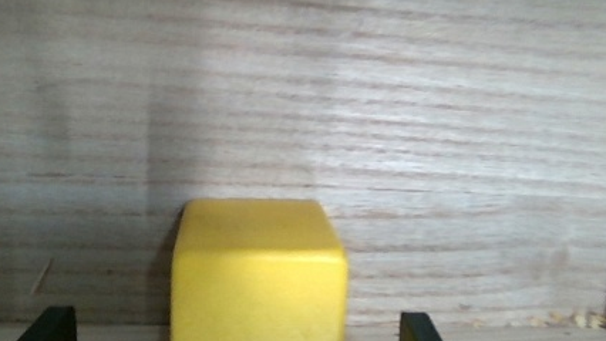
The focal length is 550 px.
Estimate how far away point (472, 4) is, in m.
0.192
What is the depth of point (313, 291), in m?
0.153
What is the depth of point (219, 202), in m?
0.190
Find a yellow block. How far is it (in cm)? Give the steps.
Position in the image: (258, 267)
Edge pixels: (172, 304), (344, 304)
Size in pixels = 344 - 172 = 172 px
Physical size ≈ 4.8 cm
Distance from the camera = focal length · physical size / size in pixels = 550 · 4.8 / 172 = 15.3 cm
